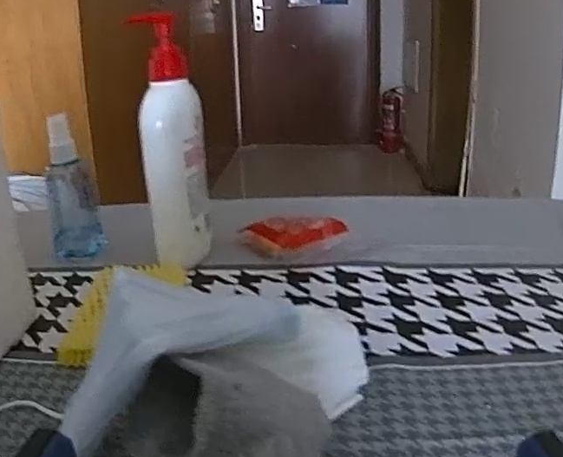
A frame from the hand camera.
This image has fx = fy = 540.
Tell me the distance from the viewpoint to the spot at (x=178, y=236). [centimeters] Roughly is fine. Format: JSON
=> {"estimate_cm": 41}
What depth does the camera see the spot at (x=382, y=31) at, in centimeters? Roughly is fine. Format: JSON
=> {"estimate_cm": 364}
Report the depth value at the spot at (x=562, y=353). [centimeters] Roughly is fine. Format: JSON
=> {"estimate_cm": 29}
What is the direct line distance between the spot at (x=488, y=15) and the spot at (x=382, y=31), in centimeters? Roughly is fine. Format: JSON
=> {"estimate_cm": 201}
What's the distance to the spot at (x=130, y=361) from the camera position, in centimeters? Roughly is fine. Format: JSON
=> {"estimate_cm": 20}
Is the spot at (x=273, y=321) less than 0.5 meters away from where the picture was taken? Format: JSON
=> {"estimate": true}
